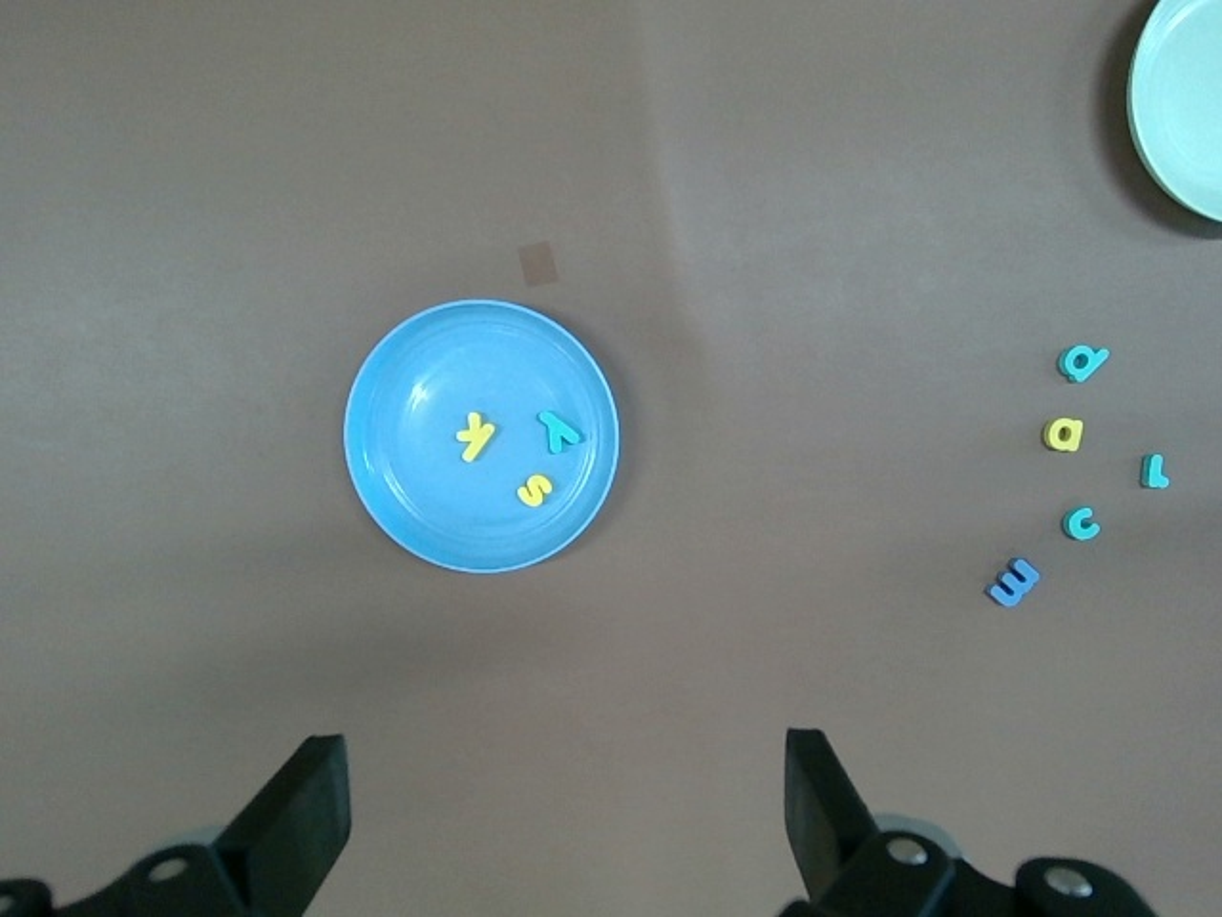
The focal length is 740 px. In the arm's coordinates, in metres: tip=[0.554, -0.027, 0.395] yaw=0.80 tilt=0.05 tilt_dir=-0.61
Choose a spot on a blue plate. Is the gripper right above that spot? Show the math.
Blue plate: pixel (485, 358)
Where the gripper would land: (599, 482)
Gap right in the image ~ -0.081 m
Gap up in the image ~ 0.091 m
Image right, in the arm's axes = (cos(yaw), sin(yaw)) = (cos(0.80), sin(0.80)) = (0.697, 0.717)
Image up, in the arm's axes = (-sin(yaw), cos(yaw)) = (-0.717, 0.697)
Move = gap right * image right + gap up * image up = -0.081 * (0.697, 0.717) + 0.091 * (-0.717, 0.697) = (-0.122, 0.005) m
Target = tip + move = (0.554, -0.027) + (-0.122, 0.005) = (0.432, -0.022) m
Length of the move = sqrt((-0.122)**2 + 0.005**2) = 0.122 m
Lined up (within 0.02 m)? 0.122 >= 0.02, so no
